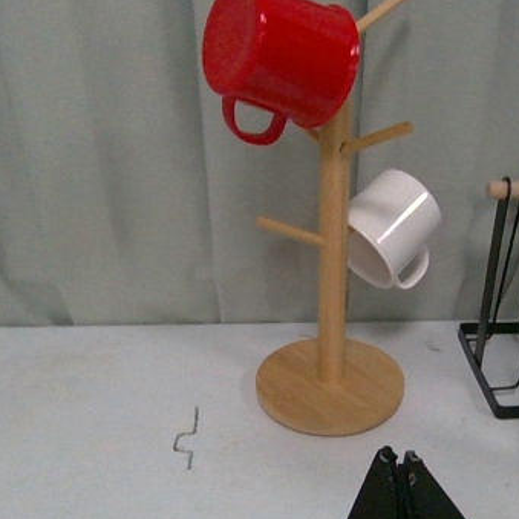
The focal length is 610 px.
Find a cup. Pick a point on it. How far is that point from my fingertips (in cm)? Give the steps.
Where the fingertips would meet: at (382, 455), depth ≈ 10.2 cm
Cup: at (395, 213), depth ≈ 45.5 cm
Forward = object depth - fingertip depth = 45.5 - 10.2 = 35.3 cm
Right of the fingertips ≈ 4.1 cm
Down from the fingertips ≈ -10.6 cm
Total distance = sqrt(forward^2 + right^2 + down^2) = sqrt(35.3^2 + 4.1^2 + (-10.6)^2) = 37.1 cm
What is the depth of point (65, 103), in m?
0.457
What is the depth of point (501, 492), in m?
0.432
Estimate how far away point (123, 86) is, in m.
0.458
